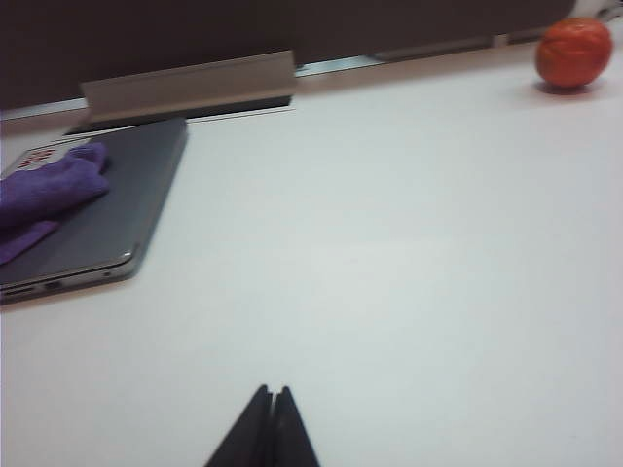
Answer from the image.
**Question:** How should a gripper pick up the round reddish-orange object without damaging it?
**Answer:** Close around its sides gently and evenly, since it could roll away or bruise if squeezed hard.

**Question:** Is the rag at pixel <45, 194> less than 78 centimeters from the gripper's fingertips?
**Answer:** Yes.

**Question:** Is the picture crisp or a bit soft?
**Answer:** It is a bit soft, with little fine detail visible.

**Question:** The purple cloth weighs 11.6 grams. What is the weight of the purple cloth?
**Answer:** The purple cloth weighs 11.6 grams.

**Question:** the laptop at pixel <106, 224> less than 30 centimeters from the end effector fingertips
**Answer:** No.

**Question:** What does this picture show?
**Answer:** A white tabletop holds a closed grey laptop with a purple cloth on it at the left and a round reddish-orange object at the far right, with dark gripper tips at the bottom edge.

